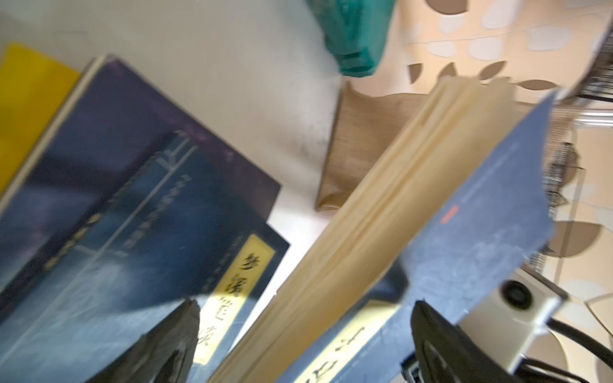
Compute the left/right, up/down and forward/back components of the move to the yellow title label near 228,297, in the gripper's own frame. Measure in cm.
6.0 to the left, 5.7 down and 5.2 forward
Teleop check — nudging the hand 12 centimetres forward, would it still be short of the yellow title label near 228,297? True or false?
False.
